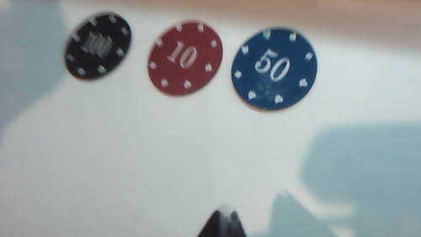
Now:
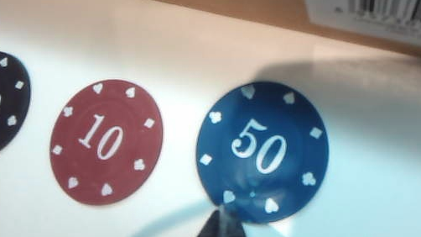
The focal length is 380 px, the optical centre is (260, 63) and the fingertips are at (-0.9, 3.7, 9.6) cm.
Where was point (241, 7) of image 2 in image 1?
out of view
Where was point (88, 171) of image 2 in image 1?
[174, 75]
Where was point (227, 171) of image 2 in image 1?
[251, 80]
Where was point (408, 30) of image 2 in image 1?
out of view
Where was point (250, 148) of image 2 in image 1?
[266, 66]
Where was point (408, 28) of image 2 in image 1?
out of view
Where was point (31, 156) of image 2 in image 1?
[134, 71]
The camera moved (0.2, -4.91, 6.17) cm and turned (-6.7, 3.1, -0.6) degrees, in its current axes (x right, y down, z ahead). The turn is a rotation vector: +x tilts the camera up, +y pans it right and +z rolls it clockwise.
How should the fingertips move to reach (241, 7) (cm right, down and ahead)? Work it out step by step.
Same point in image 1: out of view, so can't triangulate
Depth ≈ 11.1 cm
Right of the camera = (x - centre x) × depth / focal length = (241 - 260) × 11.1 / 380 = -0.6 cm
Down from the camera = (y - centre y) × depth / focal length = (7 - 63) × 11.1 / 380 = -1.6 cm
Offset = (right, down, depth) - fingertips = (-0.6, -1.6, 11.1) - (-0.9, 3.7, 9.6) = (0.3, -5.3, 1.5) cm
Would closing now pinch that exact spot? no
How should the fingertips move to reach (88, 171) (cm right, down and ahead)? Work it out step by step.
Same point in image 1: (174, 75)
Lens distortion: small
Without the rotation = (174, 75) rotated by (6.7, -3.1, 0.6) degrees = (152, 29)
Shift in y = 29 - 171 = -142 px
Pixels from centre = 29 - 63 = -34 px
Depth = (focal length × move down - pixels from centre × move ahead) / shift = (380 × (-4.91) - (-34) × 6.17) / (-142) = (-1865.8 - (-209.78)) / (-142) = -1656.02 / (-142) = 11.7 cm
Right of the camera = (x - centre x) × depth / focal length = (88 - 260) × 11.7 / 380 = -5.3 cm
Down from the camera = (y - centre y) × depth / focal length = (171 - 63) × 11.7 / 380 = 3.3 cm
Offset = (right, down, depth) - fingertips = (-5.3, 3.3, 11.7) - (-0.9, 3.7, 9.6) = (-4.4, -0.4, 2.1) cm
Would closing now pinch that exact spot? no
